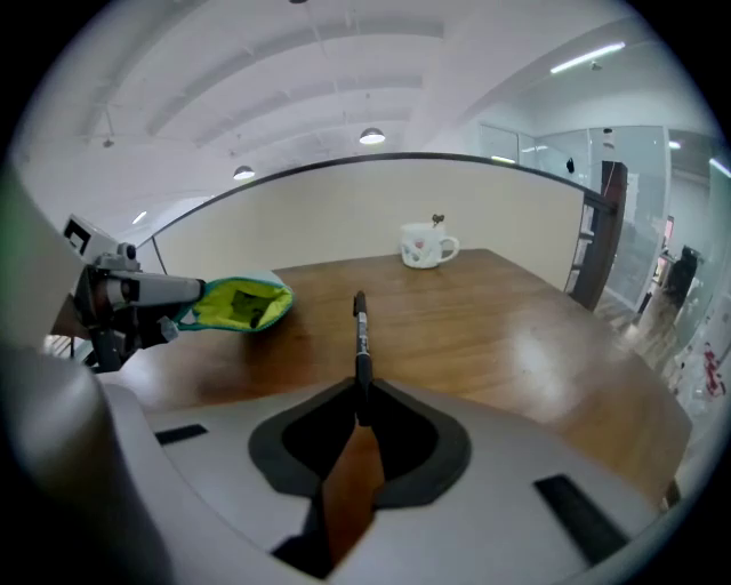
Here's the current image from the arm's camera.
* **depth margin the point at (283, 153) over the point at (305, 357):** 3332 millimeters
* **deeper object, the point at (256, 359) vs the point at (218, 339):** the point at (218, 339)
* **nearer to lens (the point at (443, 357) / the point at (346, 146)):** the point at (443, 357)
* **the point at (321, 378) range from camera:** 157 millimeters
